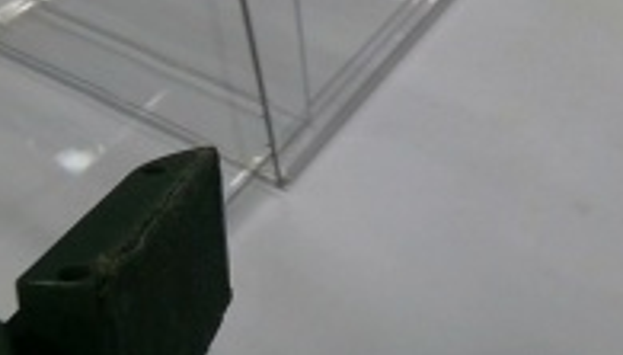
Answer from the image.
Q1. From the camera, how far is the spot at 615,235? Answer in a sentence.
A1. In this image, the depth of the spot at 615,235 is roughly 20.0 centimetres.

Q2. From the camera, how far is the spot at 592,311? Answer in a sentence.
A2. In this image, the depth of the spot at 592,311 is roughly 18.5 centimetres.

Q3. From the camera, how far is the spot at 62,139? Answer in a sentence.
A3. In this image, the depth of the spot at 62,139 is roughly 24.9 centimetres.

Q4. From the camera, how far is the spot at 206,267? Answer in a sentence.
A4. In this image, the depth of the spot at 206,267 is roughly 9.2 centimetres.

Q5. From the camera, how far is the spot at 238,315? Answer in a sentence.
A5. In this image, the depth of the spot at 238,315 is roughly 19.7 centimetres.

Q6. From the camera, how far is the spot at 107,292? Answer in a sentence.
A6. In this image, the depth of the spot at 107,292 is roughly 6.8 centimetres.

